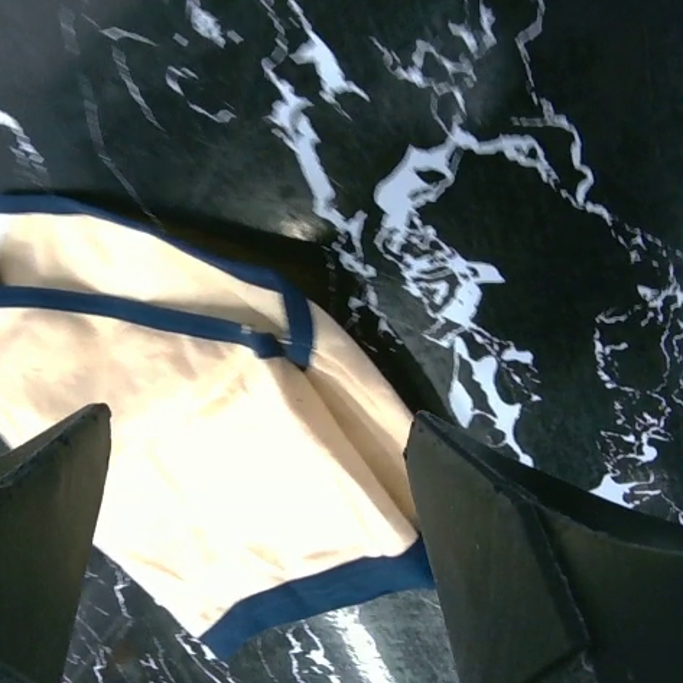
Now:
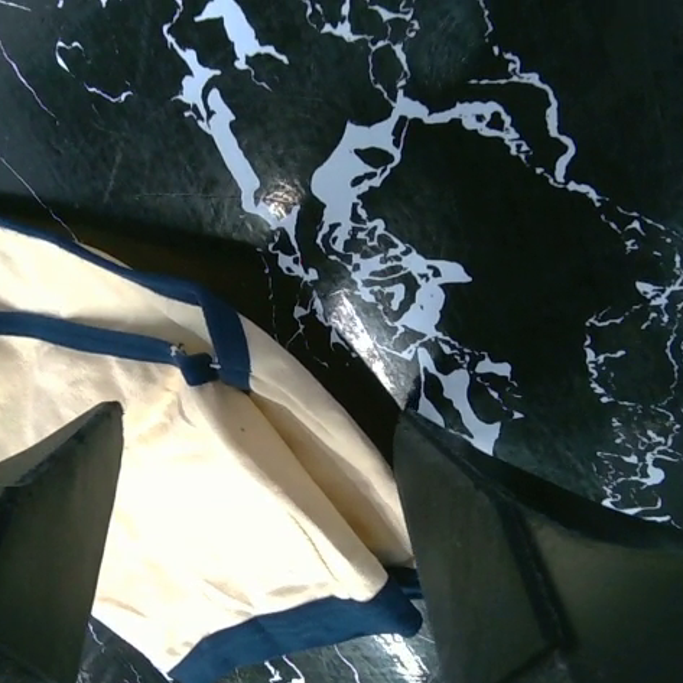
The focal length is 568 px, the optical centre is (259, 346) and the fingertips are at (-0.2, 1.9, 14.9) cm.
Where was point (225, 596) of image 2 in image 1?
[262, 561]
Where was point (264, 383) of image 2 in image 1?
[324, 359]
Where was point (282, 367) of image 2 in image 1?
[341, 345]
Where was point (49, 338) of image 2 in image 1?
[128, 318]
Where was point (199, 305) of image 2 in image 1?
[276, 290]
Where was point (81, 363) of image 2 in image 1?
[157, 340]
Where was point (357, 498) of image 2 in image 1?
[394, 469]
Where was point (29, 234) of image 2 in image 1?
[125, 225]
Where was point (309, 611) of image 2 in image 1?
[341, 572]
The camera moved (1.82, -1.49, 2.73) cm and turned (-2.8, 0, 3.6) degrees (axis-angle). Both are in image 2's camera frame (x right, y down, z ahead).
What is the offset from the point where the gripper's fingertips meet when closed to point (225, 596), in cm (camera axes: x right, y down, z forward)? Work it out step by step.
Same point in image 1: (262, 561)
Lens distortion: small
Without the rotation = (262, 561) rotated by (2.8, 0, -3.6) degrees = (274, 529)
Parallax in y = 529 − 596 = -67 px
Pixels from centre = 529 − 346 = 183 px
Depth = (focal length × move down − pixels from centre × move ahead) ÷ parallax = (568 × (-1.49) − 183 × 2.73) ÷ (-67) = (-846.32 − 499.59) ÷ (-67) = -1345.91 ÷ (-67) = 20.1 cm
Right of the camera = (x − centre x) × depth ÷ focal length = (225 − 259) × 20.1 ÷ 568 = -1.2 cm
Down from the camera = (y − centre y) × depth ÷ focal length = (596 − 346) × 20.1 ÷ 568 = 8.8 cm
From the fingertips = (right, down, depth) − fingertips = (-1.2, 8.8, 20.1) − (-0.2, 1.9, 14.9) = (-1.0, 6.9, 5.2) cm
If I closed now, would that point be between the fingertips? no
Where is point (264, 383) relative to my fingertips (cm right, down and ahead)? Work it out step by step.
Same point in image 1: (324, 359)
Lens distortion: small
Without the rotation = (324, 359) rotated by (2.8, 0, -3.6) degrees = (324, 327)
Parallax in x = 324 − 264 = 60 px
Pixels from centre = 324 − 259 = 65 px
Depth = (focal length × move right − pixels from centre × move ahead) ÷ parallax = (568 × 1.82 − 65 × 2.73) ÷ 60 = (1033.76 − 177.45) ÷ 60 = 856.31 ÷ 60 = 14.3 cm
Right of the camera = (x − centre x) × depth ÷ focal length = (264 − 259) × 14.3 ÷ 568 = 0.1 cm
Down from the camera = (y − centre y) × depth ÷ focal length = (383 − 346) × 14.3 ÷ 568 = 0.9 cm
From the fingertips = (right, down, depth) − fingertips = (0.1, 0.9, 14.3) − (-0.2, 1.9, 14.9) = (0.3, -1.0, -0.6) cm
If I closed now, would that point be between the fingertips? maybe
